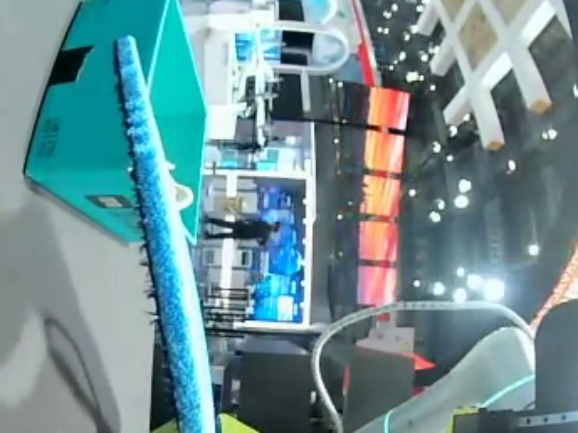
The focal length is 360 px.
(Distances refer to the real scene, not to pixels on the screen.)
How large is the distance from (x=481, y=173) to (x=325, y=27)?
3.38 m

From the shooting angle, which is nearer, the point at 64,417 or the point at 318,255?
the point at 64,417

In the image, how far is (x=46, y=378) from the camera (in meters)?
0.34

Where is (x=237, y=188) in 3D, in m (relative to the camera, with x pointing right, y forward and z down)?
(-0.913, 6.414, -0.510)

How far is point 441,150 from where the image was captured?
6331 millimetres

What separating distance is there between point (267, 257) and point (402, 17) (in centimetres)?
599.0

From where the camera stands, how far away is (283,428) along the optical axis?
2.25 m

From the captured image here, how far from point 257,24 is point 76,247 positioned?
18.070ft

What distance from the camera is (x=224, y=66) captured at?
4970mm

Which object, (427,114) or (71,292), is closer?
(71,292)

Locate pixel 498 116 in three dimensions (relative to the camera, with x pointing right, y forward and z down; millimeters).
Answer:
(3498, 5025, -1802)

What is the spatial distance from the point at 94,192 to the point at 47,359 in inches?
8.90

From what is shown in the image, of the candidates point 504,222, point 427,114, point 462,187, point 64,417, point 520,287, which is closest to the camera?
point 64,417

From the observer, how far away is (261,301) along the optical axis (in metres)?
5.92

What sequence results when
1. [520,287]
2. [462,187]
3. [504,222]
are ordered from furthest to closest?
[462,187]
[504,222]
[520,287]

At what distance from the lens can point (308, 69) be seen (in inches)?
230.04

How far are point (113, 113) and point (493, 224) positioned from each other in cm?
581.9

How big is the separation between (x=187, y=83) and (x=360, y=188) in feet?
20.60

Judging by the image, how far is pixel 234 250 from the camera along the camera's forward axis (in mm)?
5749

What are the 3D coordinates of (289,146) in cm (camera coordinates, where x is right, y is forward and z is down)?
(4.3, 674.9, -133.8)

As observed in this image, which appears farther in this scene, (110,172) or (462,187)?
(462,187)

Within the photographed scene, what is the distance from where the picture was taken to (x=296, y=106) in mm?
6760

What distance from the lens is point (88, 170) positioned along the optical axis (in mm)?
324
